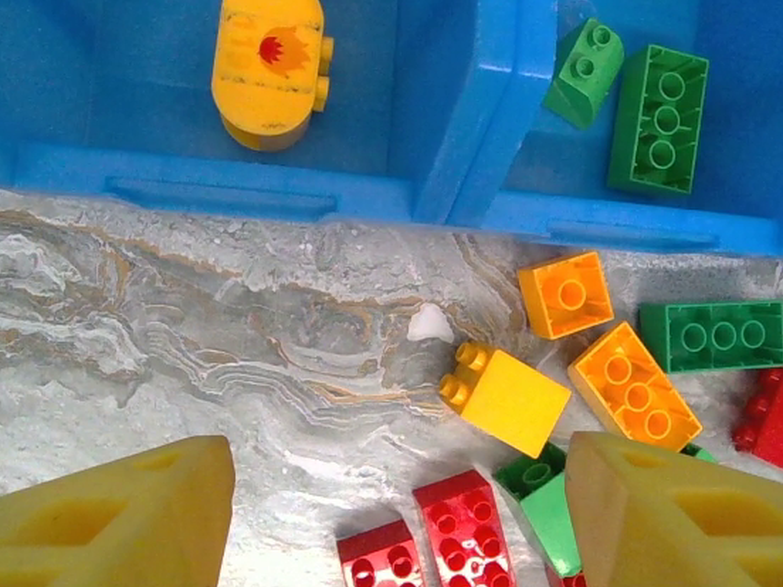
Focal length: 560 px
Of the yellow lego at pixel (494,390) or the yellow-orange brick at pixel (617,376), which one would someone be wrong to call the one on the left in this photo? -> The yellow-orange brick.
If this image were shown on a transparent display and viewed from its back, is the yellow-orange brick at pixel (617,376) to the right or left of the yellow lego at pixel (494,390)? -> Left.
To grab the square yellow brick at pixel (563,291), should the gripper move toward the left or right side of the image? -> Right.
